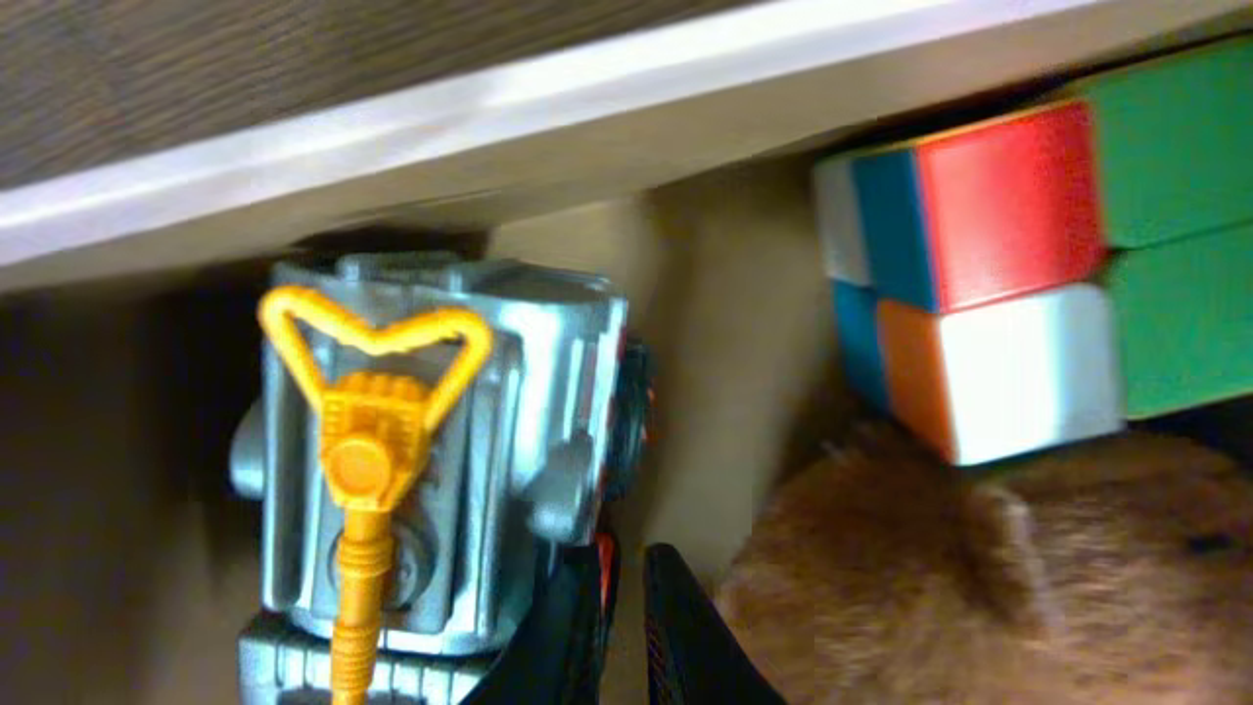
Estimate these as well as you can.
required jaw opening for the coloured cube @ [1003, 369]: 2.3 centimetres
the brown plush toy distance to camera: 8.5 centimetres
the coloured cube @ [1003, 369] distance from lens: 9.1 centimetres
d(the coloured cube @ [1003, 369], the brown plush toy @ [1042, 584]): 3.0 centimetres
